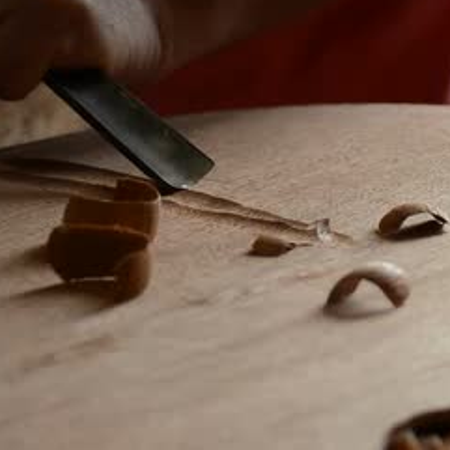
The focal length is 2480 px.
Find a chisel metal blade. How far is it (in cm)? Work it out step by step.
Pixel: (131, 127)
Edges: (51, 71), (198, 180)
Apparent size = sqrt((198 - 51)^2 + (180 - 71)^2) = 183 px
Actual size: about 7.1 cm
Distance from the camera = focal length * actual size / apparent size = 2480 * 7.1 / 183 = 96.2 cm
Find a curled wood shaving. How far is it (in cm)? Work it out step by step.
Pixel: (109, 238)
Edges: (60, 277), (159, 195)
Apparent size = sqrt((159 - 60)^2 + (277 - 195)^2) = 129 px
Actual size: about 4.3 cm
Distance from the camera = focal length * actual size / apparent size = 2480 * 4.3 / 129 = 82.7 cm
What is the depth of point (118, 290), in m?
0.81
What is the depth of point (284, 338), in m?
0.77
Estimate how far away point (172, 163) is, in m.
0.95
